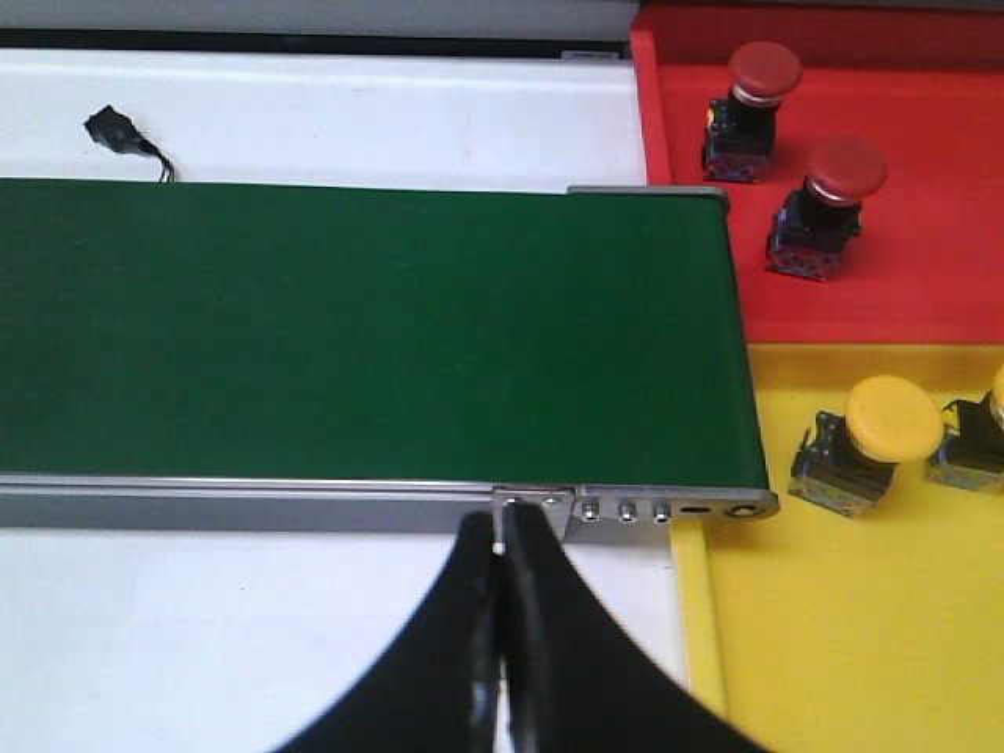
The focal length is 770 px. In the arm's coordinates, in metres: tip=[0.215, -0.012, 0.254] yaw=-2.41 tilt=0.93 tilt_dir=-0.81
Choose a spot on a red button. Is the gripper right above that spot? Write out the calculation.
Red button: pixel (764, 69)
Where the gripper would land: (536, 751)
Gap right in the picture ≈ 0.136 m
Gap up in the picture ≈ 0.307 m
Picture right, in the arm's axes = (cos(yaw), sin(yaw)) = (cos(-2.41), sin(-2.41)) = (-0.744, -0.668)
Picture up, in the arm's axes = (-sin(yaw), cos(yaw)) = (0.668, -0.744)
Move = gap right * picture right + gap up * picture up = 0.136 * (-0.744, -0.668) + 0.307 * (0.668, -0.744) = (0.104, -0.319) m
Target = tip + move = (0.215, -0.012) + (0.104, -0.319) = (0.319, -0.331) m
Distance to move = sqrt(0.104^2 + (-0.319)^2) = 0.336 m
Lined up (within 0.02 m)? 0.336 >= 0.02, so no
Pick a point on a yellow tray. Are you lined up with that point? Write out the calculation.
Yellow tray: pixel (841, 634)
Where the gripper would land: (536, 751)
Gap right in the picture ≈ 0.134 m
Gap up in the picture ≈ 0.042 m
Picture right, in the arm's axes = (cos(yaw), sin(yaw)) = (cos(-2.41), sin(-2.41)) = (-0.744, -0.668)
Picture up, in the arm's axes = (-sin(yaw), cos(yaw)) = (0.668, -0.744)
Move = gap right * picture right + gap up * picture up = 0.134 * (-0.744, -0.668) + 0.042 * (0.668, -0.744) = (-0.072, -0.121) m
Target = tip + move = (0.215, -0.012) + (-0.072, -0.121) = (0.143, -0.133) m
Distance to move = sqrt((-0.072)^2 + (-0.121)^2) = 0.141 m
Lined up (within 0.02 m)? 0.141 >= 0.02, so no
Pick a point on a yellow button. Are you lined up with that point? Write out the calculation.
Yellow button: pixel (894, 419)
Where the gripper would land: (536, 751)
Gap right in the picture ≈ 0.149 m
Gap up in the picture ≈ 0.106 m
Picture right, in the arm's axes = (cos(yaw), sin(yaw)) = (cos(-2.41), sin(-2.41)) = (-0.744, -0.668)
Picture up, in the arm's axes = (-sin(yaw), cos(yaw)) = (0.668, -0.744)
Move = gap right * picture right + gap up * picture up = 0.149 * (-0.744, -0.668) + 0.106 * (0.668, -0.744) = (-0.040, -0.178) m
Target = tip + move = (0.215, -0.012) + (-0.040, -0.178) = (0.175, -0.190) m
Distance to move = sqrt((-0.040)^2 + (-0.178)^2) = 0.182 m
Lined up (within 0.02 m)? 0.182 >= 0.02, so no
